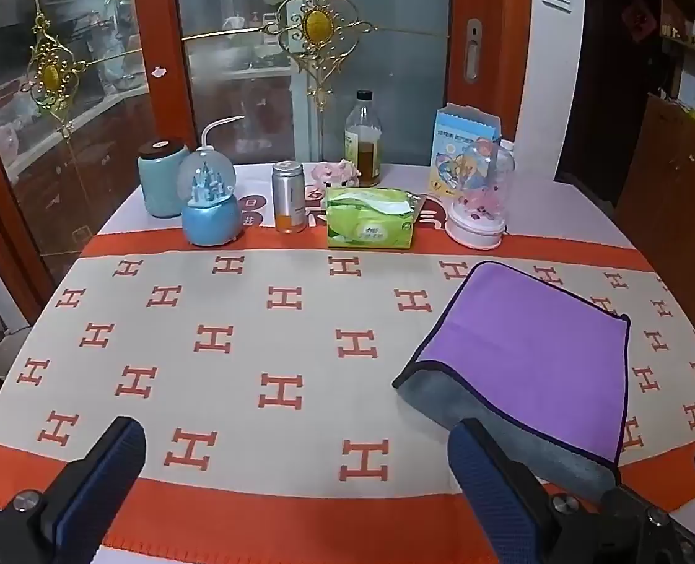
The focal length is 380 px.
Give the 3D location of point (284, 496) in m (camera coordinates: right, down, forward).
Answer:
(-0.053, 0.195, 0.305)

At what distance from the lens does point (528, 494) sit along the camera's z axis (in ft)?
0.25

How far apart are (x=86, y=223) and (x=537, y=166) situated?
4.411ft

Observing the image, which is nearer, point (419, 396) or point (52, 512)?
point (52, 512)

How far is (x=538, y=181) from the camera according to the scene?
90.8 centimetres

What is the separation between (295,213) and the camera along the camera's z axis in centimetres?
61.5

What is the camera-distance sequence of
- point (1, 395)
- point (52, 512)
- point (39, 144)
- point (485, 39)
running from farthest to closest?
point (39, 144), point (485, 39), point (1, 395), point (52, 512)

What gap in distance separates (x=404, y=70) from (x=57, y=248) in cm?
120.9

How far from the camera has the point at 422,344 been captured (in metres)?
0.46

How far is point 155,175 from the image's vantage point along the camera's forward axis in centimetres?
60.8

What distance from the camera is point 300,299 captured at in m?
0.51

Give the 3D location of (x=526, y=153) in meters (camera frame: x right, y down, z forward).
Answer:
(0.478, -0.342, 0.890)

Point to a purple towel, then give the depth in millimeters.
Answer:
[537, 348], 455 millimeters

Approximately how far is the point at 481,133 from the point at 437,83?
0.25 metres

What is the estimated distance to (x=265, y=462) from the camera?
0.33 metres

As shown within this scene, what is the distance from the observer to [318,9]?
0.67 metres

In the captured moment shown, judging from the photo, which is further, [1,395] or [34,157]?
[34,157]

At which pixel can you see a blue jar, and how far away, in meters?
(162,178), 0.615 meters

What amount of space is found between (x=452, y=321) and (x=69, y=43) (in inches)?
41.90
